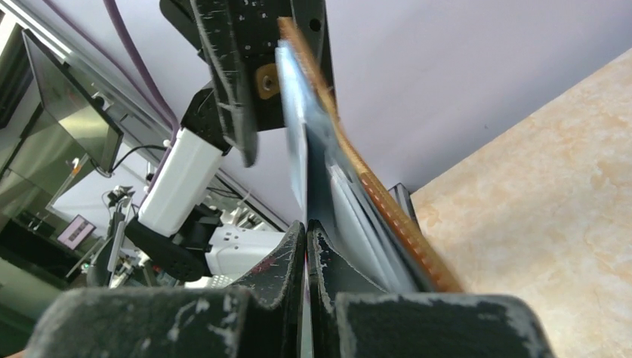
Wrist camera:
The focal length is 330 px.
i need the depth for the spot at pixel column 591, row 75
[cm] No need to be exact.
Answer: Somewhere near 55 cm.
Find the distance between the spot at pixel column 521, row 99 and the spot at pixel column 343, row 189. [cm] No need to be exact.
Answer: Roughly 66 cm.
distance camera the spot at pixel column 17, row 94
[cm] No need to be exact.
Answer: Depth: 353 cm.
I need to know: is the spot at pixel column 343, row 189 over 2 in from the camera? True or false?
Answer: True
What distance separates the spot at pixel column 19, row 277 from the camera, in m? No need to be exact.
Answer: It's about 4.16 m away.
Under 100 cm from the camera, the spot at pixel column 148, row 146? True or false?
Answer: True
